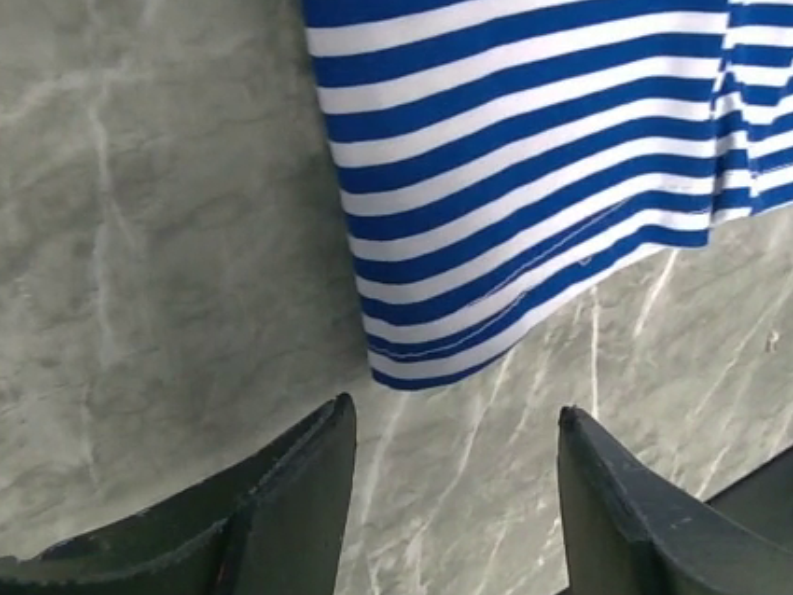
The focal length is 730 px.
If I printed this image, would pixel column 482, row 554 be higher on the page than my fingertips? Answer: No.
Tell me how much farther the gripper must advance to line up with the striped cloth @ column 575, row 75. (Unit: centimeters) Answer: Looks like 5.6 centimeters.
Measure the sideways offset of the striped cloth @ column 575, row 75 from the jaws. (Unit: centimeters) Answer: 2.4 centimeters right.
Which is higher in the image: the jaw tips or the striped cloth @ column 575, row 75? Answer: The striped cloth @ column 575, row 75 is higher in the image.
